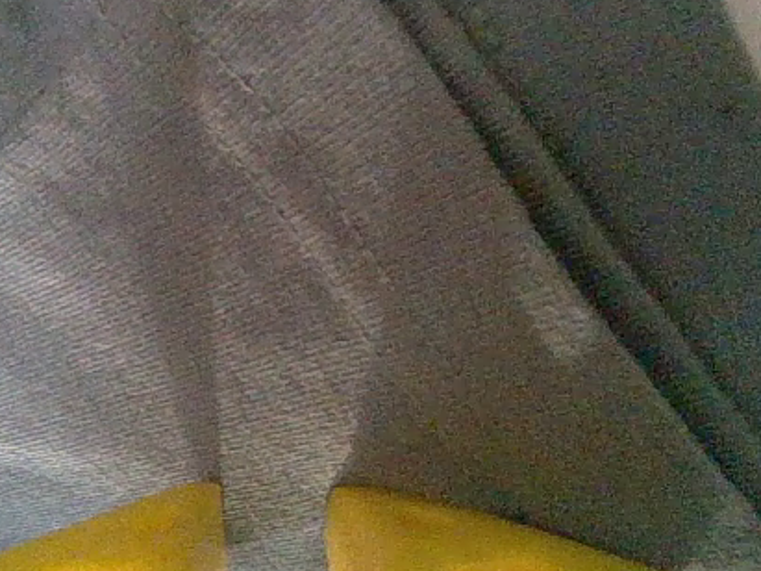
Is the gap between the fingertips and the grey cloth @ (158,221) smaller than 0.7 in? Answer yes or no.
No
